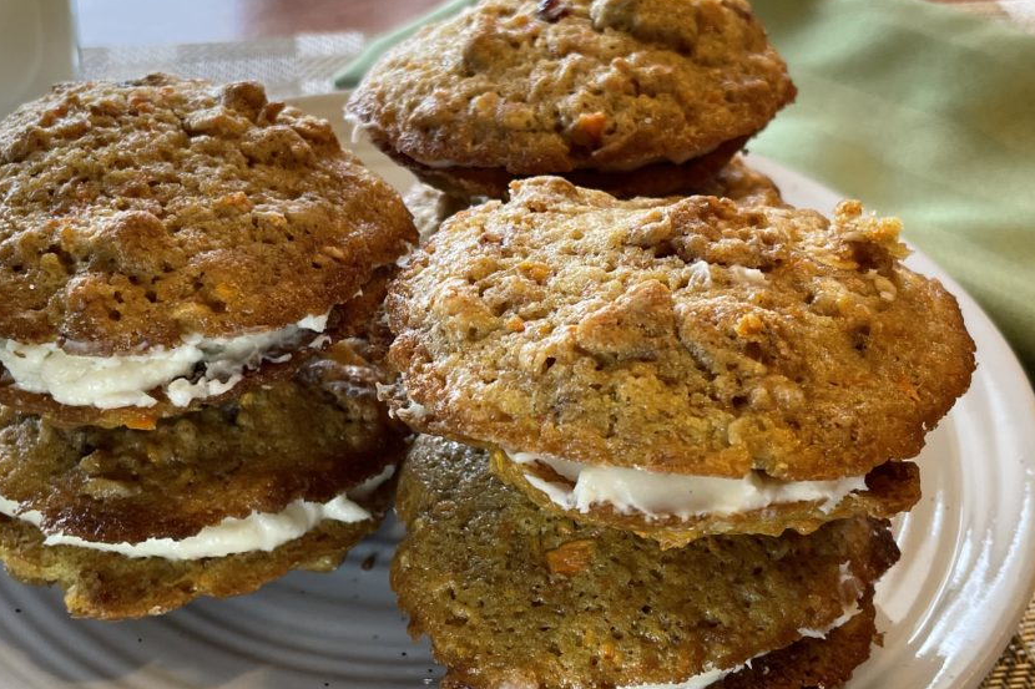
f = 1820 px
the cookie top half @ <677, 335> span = 8.7cm
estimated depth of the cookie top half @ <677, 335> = 26.8cm
